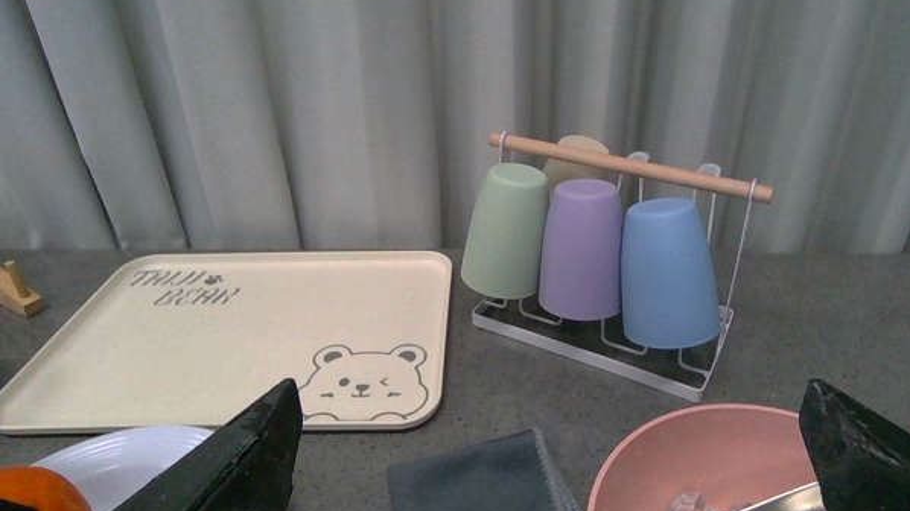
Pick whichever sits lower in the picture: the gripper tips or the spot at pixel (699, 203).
the gripper tips

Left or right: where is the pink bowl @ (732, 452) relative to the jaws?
right

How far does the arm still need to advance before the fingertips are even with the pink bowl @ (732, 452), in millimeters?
roughly 197 millimeters

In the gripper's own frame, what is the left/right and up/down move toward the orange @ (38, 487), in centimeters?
26.4 centimeters to the left, 21.5 centimeters down

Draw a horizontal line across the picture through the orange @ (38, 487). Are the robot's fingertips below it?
no

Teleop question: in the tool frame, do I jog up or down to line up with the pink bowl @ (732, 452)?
down

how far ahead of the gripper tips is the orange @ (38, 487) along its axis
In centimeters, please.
roughly 15.4 centimeters

